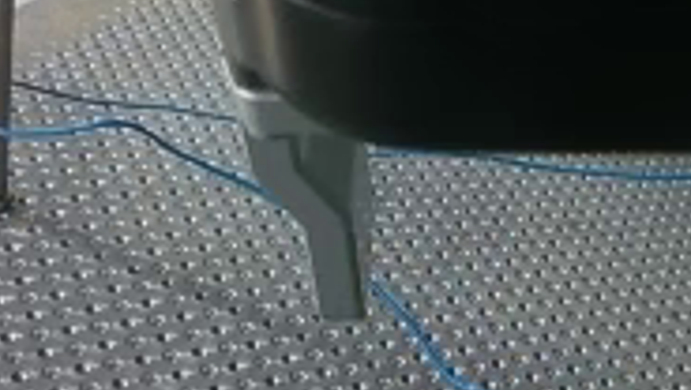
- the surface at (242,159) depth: 29.5 in
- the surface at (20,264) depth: 24.4 in
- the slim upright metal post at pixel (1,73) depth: 24.2 in
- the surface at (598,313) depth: 26.7 in
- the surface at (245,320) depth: 24.2 in
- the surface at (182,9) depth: 36.0 in
